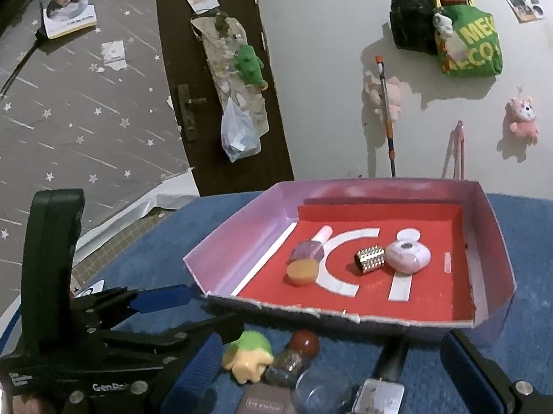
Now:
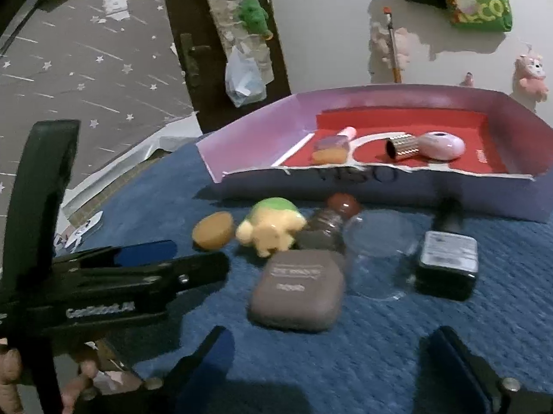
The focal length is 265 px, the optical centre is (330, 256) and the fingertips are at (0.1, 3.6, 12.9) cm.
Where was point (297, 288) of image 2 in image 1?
out of view
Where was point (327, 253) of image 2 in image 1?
[287, 392]
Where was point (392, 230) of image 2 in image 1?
[333, 386]
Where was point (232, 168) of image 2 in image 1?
[215, 282]
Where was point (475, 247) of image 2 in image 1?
[403, 393]
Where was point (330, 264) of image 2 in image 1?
[288, 404]
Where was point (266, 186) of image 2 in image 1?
[243, 309]
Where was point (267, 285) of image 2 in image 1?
out of view
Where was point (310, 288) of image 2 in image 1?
out of view
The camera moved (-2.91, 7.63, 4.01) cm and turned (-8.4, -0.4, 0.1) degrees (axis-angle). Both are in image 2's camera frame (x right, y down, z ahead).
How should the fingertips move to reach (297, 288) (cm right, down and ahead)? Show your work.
Match in image 1: out of view, so can't triangulate
Depth by eye ~ 13.2 cm
Right of the camera = (x - centre x) * depth / focal length = (297 - 330) * 13.2 / 265 = -1.6 cm
Down from the camera = (y - centre y) * depth / focal length = (288 - 256) * 13.2 / 265 = 1.6 cm
From the fingertips = (right, down, depth) - fingertips = (-1.6, 1.6, 13.2) - (0.1, 3.6, 12.9) = (-1.7, -2.0, 0.3) cm
Would closing now pinch that exact spot? no
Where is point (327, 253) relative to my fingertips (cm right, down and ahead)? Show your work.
Match in image 1: (287, 392)
Lens distortion: too large to triangulate
Depth by eye ~ 14.8 cm
Right of the camera = (x - centre x) * depth / focal length = (327 - 330) * 14.8 / 265 = -0.2 cm
Down from the camera = (y - centre y) * depth / focal length = (253 - 256) * 14.8 / 265 = -0.2 cm
From the fingertips = (right, down, depth) - fingertips = (-0.2, -0.2, 14.8) - (0.1, 3.6, 12.9) = (-0.3, -3.8, 1.9) cm
Would closing now pinch that exact spot? no
